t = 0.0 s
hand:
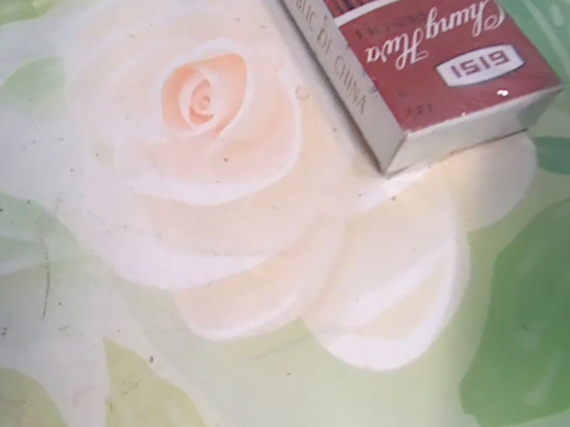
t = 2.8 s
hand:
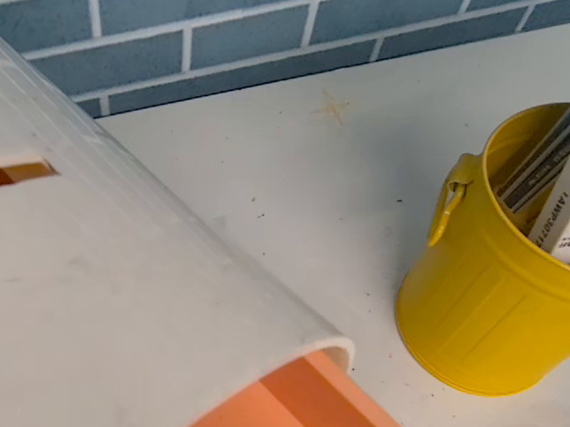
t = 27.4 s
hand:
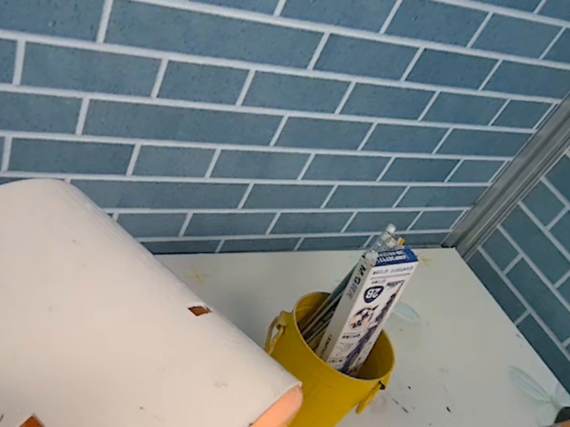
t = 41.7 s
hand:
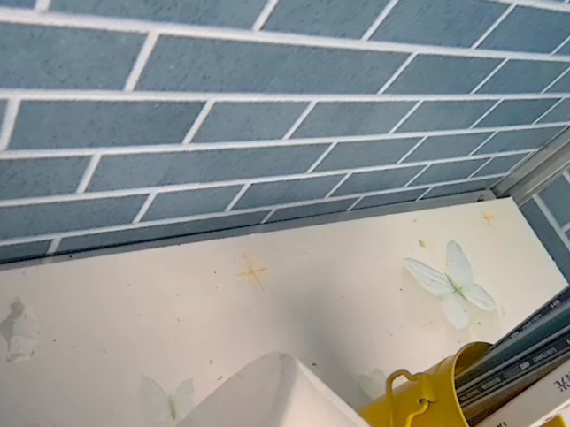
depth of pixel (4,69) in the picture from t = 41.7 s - 268 mm
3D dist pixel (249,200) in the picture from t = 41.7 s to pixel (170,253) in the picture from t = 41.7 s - 92 mm
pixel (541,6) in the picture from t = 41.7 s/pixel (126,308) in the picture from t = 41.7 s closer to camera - Pixel (126,308) in the picture from t = 41.7 s
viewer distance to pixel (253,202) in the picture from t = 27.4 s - 729 mm
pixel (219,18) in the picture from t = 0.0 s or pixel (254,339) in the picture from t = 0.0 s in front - Pixel (254,339) in the picture from t = 0.0 s
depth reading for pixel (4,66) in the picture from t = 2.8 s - 150 mm
